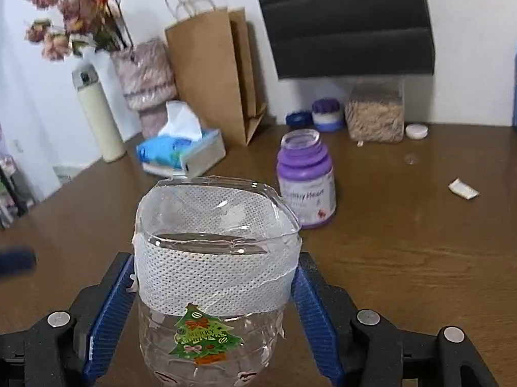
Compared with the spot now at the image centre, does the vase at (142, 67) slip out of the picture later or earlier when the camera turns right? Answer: earlier
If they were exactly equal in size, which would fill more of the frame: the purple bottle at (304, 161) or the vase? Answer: the purple bottle
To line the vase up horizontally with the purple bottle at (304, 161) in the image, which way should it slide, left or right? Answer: right
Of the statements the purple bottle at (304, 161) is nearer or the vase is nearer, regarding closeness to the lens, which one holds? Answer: the purple bottle is nearer
